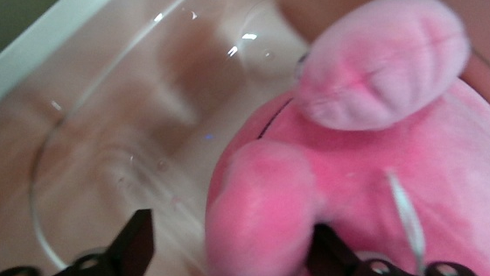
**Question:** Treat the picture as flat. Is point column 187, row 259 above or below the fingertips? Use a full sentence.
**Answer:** Point column 187, row 259 appears below the fingertips in the picture.

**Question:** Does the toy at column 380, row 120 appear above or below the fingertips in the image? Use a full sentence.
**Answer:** In the image, the toy at column 380, row 120 is above the fingertips.

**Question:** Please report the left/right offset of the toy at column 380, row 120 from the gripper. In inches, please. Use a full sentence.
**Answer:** The left-right offset of the toy at column 380, row 120 with respect to the end effector is 2.3 in to the right.

